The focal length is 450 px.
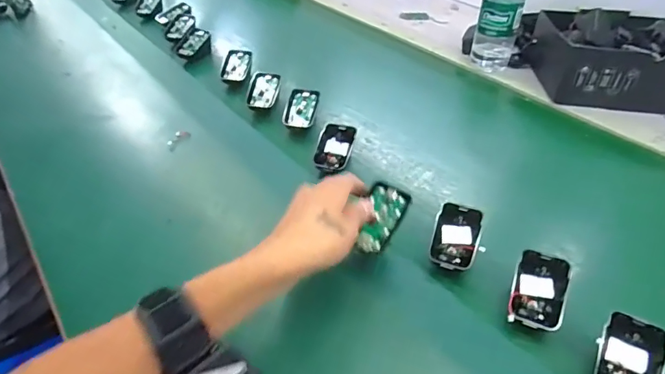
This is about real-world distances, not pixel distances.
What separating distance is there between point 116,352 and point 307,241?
14.8cm

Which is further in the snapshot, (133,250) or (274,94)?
(274,94)

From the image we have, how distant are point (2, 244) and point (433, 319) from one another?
0.540m

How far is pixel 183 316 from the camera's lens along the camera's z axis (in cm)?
29.3

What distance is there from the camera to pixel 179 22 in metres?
0.875

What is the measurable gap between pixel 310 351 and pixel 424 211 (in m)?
0.210

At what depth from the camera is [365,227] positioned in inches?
16.73

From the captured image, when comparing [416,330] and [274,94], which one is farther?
[274,94]

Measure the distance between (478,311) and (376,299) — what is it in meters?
0.096

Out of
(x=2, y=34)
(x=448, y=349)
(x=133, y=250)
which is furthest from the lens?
(x=2, y=34)

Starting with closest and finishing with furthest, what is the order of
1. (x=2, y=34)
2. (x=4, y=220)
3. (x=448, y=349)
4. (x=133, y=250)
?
(x=448, y=349) → (x=133, y=250) → (x=4, y=220) → (x=2, y=34)

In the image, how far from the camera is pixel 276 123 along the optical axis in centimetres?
68.0

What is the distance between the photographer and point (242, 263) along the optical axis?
12.56 inches

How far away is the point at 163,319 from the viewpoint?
0.945ft

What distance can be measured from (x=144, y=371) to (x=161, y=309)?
42mm

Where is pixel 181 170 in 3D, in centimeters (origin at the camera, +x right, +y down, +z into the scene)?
(-19.8, -2.2, 58.7)

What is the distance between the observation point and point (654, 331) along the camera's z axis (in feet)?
1.165

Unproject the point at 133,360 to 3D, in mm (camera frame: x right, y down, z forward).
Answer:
(-129, 113, 290)

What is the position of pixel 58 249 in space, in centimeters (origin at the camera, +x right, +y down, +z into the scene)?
(-29.0, 6.6, 47.4)

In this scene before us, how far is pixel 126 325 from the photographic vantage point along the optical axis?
0.958 ft

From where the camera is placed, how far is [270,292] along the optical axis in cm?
32.9

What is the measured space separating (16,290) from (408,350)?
1.681ft

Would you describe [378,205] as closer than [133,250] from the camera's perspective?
Yes
